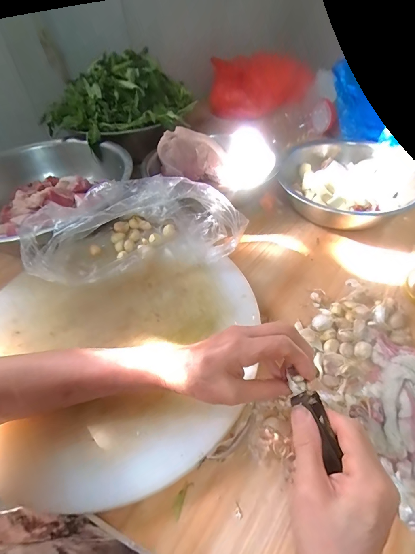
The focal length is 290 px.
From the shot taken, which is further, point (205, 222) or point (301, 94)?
point (301, 94)

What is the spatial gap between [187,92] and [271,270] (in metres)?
0.524

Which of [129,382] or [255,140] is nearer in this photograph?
[129,382]

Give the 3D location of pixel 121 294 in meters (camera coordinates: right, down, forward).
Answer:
(-0.134, 0.027, 0.459)

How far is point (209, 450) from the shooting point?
32.1cm

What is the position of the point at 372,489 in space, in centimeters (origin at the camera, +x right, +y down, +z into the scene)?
(11.4, 14.7, 20.2)

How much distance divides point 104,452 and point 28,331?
0.697ft

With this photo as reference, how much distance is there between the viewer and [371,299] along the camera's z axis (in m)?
0.454

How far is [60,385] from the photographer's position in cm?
30.6

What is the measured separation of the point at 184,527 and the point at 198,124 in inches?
39.19

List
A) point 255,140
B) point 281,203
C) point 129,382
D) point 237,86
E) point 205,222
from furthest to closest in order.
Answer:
point 237,86
point 255,140
point 281,203
point 205,222
point 129,382

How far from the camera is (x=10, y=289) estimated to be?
0.484 meters

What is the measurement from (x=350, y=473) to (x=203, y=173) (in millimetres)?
623

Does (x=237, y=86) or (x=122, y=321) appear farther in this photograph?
(x=237, y=86)

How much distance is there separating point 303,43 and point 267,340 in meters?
0.971

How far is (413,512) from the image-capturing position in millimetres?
283

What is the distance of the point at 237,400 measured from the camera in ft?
0.894

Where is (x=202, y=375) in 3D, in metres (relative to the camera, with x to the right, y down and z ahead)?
(-0.004, 0.093, 0.274)

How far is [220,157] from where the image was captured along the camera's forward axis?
2.322 feet

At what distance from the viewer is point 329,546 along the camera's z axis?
0.200 metres

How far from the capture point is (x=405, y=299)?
446 mm

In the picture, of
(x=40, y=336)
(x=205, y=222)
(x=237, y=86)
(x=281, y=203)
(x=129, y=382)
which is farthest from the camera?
(x=237, y=86)

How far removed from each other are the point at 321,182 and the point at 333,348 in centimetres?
36.2
